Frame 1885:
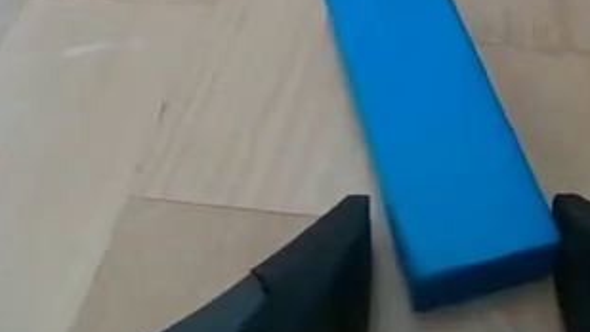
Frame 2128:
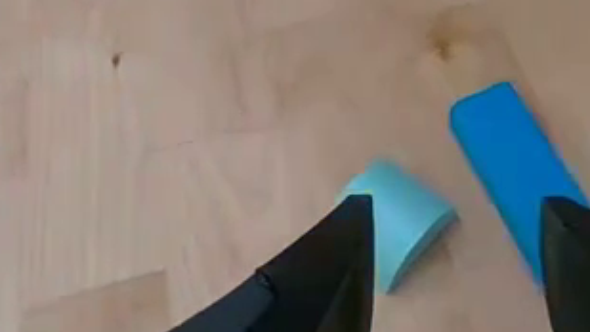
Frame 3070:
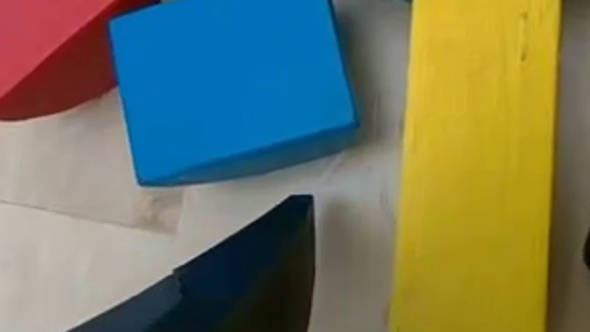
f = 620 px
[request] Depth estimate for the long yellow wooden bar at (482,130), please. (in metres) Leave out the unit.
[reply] 0.091
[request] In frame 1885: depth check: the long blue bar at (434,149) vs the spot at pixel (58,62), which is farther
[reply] spot at pixel (58,62)
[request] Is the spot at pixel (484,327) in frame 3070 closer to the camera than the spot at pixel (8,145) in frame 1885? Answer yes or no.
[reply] Yes
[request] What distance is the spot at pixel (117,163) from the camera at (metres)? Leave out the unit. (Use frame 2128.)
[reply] 0.240
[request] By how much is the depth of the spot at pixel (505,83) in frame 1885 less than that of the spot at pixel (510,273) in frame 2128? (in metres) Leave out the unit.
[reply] 0.069
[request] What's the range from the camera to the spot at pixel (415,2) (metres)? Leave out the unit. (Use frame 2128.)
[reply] 0.247
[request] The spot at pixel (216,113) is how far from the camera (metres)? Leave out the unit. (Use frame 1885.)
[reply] 0.133
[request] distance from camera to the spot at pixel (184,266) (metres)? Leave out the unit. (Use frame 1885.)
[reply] 0.116
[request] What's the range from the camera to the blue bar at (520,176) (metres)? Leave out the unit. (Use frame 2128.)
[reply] 0.192
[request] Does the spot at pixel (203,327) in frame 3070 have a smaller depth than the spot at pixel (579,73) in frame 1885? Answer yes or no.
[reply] Yes
